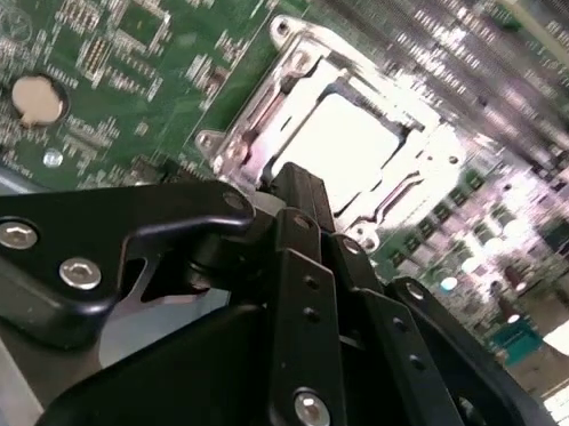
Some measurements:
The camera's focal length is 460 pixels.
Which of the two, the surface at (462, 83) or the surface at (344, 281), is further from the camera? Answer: surface at (462, 83)
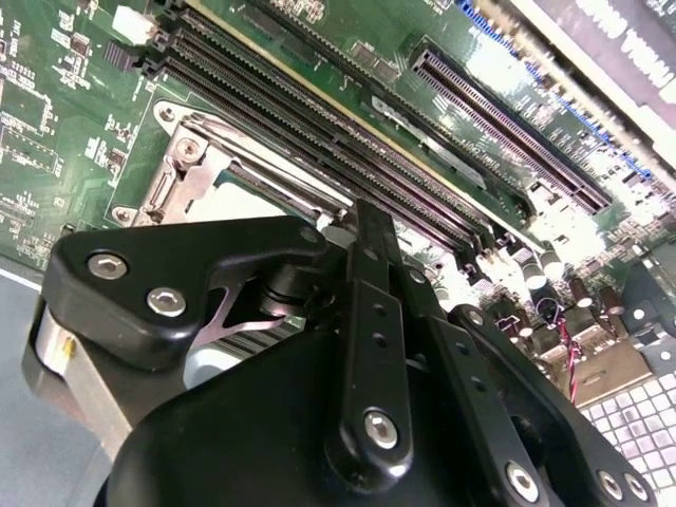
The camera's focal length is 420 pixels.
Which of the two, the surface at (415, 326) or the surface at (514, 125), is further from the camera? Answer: surface at (514, 125)
